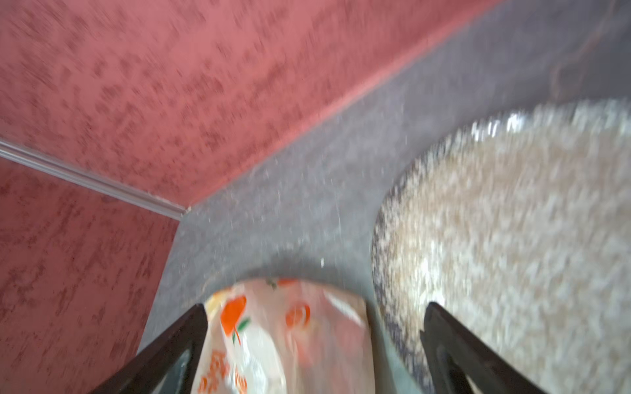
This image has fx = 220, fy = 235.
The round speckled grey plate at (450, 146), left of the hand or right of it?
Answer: right
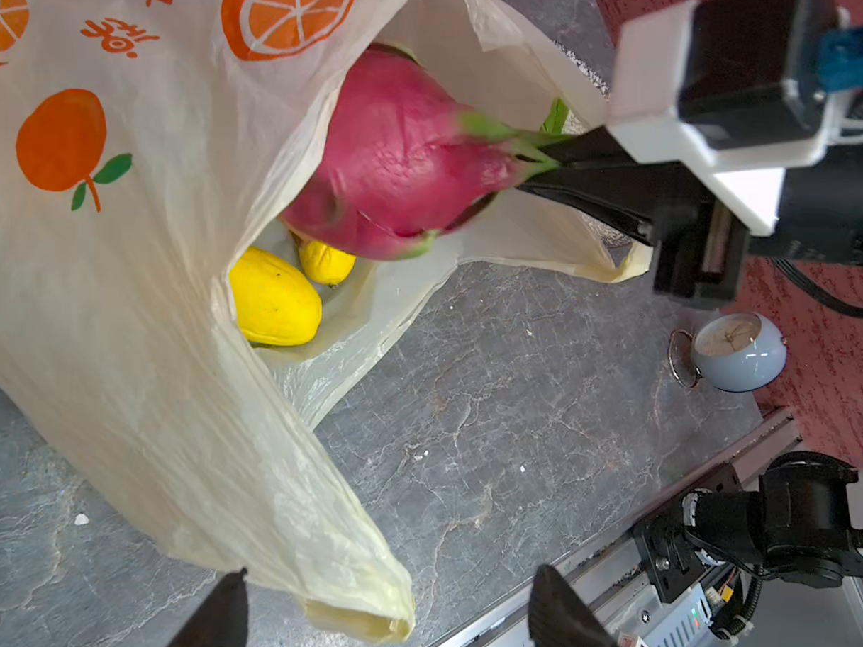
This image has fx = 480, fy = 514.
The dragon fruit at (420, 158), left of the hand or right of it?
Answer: right
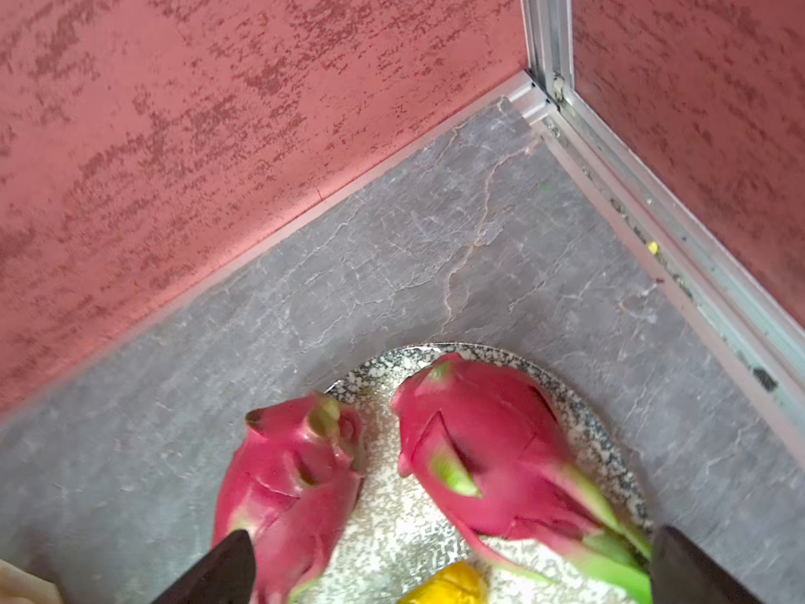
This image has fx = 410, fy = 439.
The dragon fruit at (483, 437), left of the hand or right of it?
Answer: right
